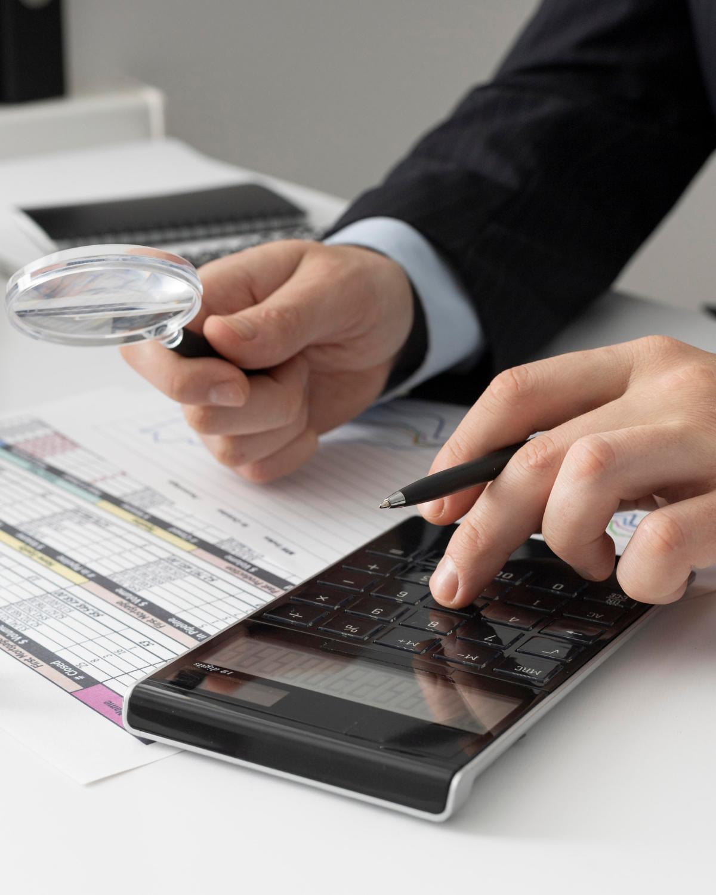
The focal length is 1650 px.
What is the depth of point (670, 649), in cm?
56.8
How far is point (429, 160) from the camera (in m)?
0.884
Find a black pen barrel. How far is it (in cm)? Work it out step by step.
Location: (459, 476)
Opposite edges: (406, 499), (524, 442)
Size in the image = √((524 − 406)² + (499 − 442)²) = 131 px
Real size ≈ 4.6 cm
Distance from the camera = focal length × real size / size in the image = 1650 × 4.6 / 131 = 57.9 cm
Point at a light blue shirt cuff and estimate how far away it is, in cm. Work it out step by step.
Location: (429, 291)
Opposite edges: (377, 218), (462, 361)
Size in the image = √((462 − 377)² + (361 − 218)²) = 166 px
Real size ≈ 8.1 cm
Distance from the camera = focal length × real size / size in the image = 1650 × 8.1 / 166 = 80.5 cm
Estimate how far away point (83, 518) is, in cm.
65.9
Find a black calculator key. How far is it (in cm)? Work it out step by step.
Location: (528, 669)
Opposite edges: (495, 666), (559, 670)
Size in the image = √((559 − 495)² + (670 − 666)²) = 64 px
Real size ≈ 2.1 cm
Distance from the camera = focal length × real size / size in the image = 1650 × 2.1 / 64 = 54.1 cm
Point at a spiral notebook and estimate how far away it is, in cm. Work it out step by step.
Location: (178, 221)
Opposite edges: (36, 224), (304, 218)
Size in the image = √((304 − 36)² + (224 − 218)²) = 268 px
Real size ≈ 16.7 cm
Distance from the camera = focal length × real size / size in the image = 1650 × 16.7 / 268 = 102.8 cm
